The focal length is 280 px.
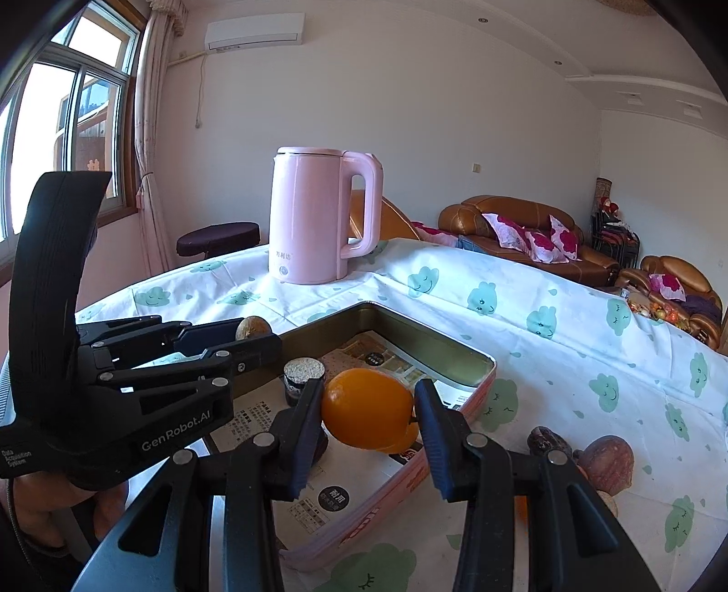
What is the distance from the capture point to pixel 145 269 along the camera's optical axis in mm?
1585

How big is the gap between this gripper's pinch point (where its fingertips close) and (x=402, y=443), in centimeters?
5.9

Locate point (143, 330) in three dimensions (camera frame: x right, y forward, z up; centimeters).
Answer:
(-13.2, 12.6, -1.0)

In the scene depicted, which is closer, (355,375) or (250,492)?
(250,492)

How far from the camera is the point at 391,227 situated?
1136 millimetres

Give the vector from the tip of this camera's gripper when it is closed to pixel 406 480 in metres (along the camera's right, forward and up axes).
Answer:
(0.019, -0.002, -0.051)

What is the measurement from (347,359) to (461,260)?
24.6 cm

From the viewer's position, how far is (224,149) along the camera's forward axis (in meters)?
1.685

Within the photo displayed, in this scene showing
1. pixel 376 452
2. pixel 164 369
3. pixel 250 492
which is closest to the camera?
pixel 250 492

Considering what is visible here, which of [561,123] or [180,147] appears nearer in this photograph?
[180,147]

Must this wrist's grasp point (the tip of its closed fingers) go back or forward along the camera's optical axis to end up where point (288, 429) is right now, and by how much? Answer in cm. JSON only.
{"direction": "back", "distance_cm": 4.5}

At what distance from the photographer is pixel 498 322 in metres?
0.345

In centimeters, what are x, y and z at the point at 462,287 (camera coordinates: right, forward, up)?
(13.9, 39.2, 3.9)

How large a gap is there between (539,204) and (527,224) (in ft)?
1.432

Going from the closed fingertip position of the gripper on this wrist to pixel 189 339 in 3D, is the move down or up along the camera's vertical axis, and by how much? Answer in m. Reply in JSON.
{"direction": "up", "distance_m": 0.021}

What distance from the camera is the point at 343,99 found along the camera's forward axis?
5.802 feet

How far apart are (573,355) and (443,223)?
2.302 meters

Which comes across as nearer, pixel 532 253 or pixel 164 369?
pixel 164 369

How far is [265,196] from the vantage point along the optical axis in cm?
196.5

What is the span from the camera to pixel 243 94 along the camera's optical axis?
1.516m

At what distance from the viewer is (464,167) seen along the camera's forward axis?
2.294 metres

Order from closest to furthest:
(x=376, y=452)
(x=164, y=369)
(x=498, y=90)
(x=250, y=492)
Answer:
(x=250, y=492)
(x=164, y=369)
(x=376, y=452)
(x=498, y=90)

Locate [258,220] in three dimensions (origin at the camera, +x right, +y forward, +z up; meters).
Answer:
(-0.867, 2.028, 0.744)

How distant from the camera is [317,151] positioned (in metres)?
0.350

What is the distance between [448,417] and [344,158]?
15.14 inches

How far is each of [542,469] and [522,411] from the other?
0.174 metres

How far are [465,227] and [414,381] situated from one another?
2222 millimetres
